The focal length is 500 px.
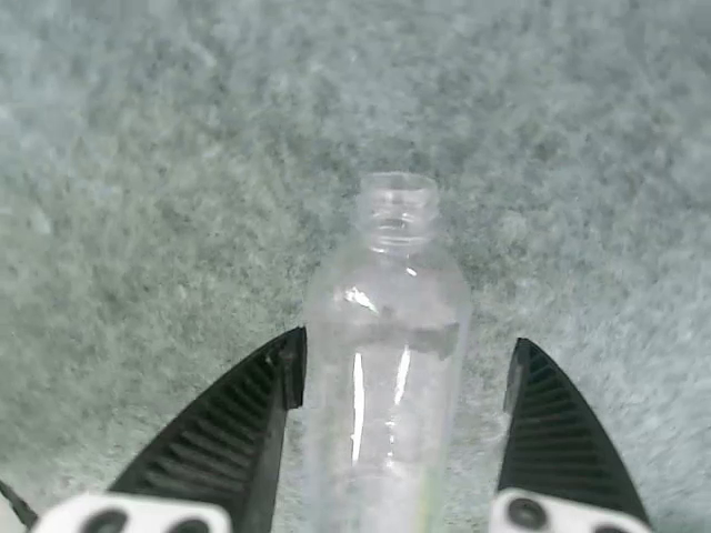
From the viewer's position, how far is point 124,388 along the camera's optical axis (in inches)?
6.44

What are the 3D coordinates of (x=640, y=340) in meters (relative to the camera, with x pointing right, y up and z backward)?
(0.094, -0.025, -0.165)

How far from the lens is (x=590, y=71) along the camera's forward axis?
0.13 meters

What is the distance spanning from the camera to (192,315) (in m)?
0.15

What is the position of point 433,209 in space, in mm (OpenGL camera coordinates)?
(23, 16, -142)

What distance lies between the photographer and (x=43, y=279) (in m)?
0.15

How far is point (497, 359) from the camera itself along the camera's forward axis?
166 millimetres

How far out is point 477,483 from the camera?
0.19 m

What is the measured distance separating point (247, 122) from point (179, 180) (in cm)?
2.5

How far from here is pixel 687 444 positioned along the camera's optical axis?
185mm

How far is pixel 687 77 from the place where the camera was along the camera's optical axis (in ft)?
0.43

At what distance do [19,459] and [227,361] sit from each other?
0.09 m

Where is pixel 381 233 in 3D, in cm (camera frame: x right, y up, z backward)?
(0.9, 0.9, -14.4)

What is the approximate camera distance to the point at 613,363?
0.552 ft

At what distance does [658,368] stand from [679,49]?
101mm

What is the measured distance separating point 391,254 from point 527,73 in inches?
2.32

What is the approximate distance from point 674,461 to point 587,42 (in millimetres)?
156

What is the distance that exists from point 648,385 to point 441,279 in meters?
0.09

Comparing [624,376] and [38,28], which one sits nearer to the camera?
[38,28]

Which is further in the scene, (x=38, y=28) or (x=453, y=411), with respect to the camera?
(x=453, y=411)
